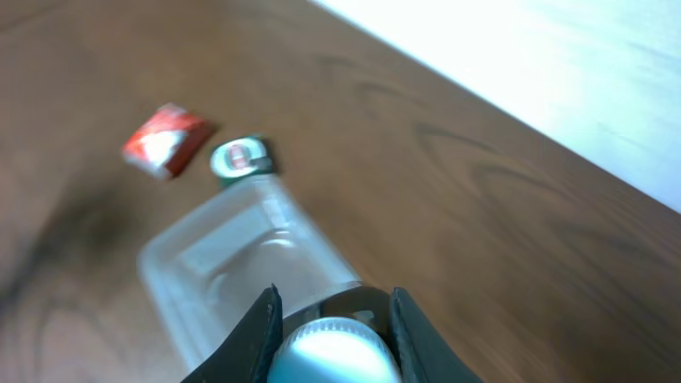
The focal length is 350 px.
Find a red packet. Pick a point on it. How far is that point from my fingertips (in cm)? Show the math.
Where the fingertips would meet: pixel (336, 316), depth ≈ 9.5 cm
Red packet: pixel (162, 147), depth ≈ 42.9 cm
Forward = object depth − fingertip depth = 42.9 − 9.5 = 33.4 cm
Right of the fingertips ≈ -21.8 cm
Down from the fingertips ≈ -8.8 cm
Total distance = √(forward² + right² + down²) = √(33.4² + (-21.8)² + (-8.8)²) = 40.8 cm
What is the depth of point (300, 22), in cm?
60.0
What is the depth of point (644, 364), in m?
0.309
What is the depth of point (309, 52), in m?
0.558
